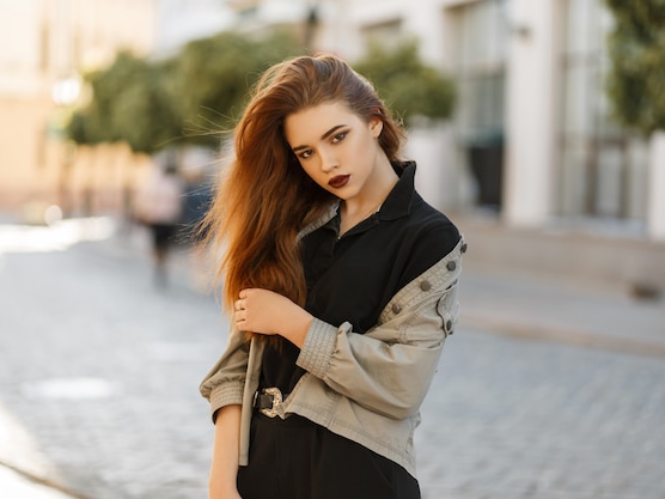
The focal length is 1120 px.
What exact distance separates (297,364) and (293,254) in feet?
0.83

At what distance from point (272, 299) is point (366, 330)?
200 mm

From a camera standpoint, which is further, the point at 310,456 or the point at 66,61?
the point at 66,61

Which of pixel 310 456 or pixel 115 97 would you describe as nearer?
pixel 310 456

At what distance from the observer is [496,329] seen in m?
13.0

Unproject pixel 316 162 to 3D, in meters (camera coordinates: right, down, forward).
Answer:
(-0.03, -0.18, 2.26)

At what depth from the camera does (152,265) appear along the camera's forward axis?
22.7 metres

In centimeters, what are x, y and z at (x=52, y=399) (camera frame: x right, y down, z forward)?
(-196, 105, 787)

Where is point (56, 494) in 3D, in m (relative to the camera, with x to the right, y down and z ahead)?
(-1.26, 1.12, 5.15)

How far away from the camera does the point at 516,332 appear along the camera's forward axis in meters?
12.7

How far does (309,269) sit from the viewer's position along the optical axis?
2342 millimetres

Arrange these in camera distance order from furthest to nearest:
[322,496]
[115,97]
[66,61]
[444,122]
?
[66,61]
[115,97]
[444,122]
[322,496]

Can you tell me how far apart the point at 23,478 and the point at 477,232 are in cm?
1636

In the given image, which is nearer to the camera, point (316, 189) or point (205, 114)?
point (316, 189)

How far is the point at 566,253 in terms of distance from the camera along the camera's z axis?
18675 mm

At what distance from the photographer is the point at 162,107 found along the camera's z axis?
29988 millimetres

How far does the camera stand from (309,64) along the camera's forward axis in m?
2.28

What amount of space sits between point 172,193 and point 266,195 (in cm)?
1539

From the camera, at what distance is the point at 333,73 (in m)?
2.27

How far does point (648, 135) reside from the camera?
1190 centimetres

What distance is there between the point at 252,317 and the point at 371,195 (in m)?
0.35

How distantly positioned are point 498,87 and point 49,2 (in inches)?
1494

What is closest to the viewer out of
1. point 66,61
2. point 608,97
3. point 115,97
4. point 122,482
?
point 122,482
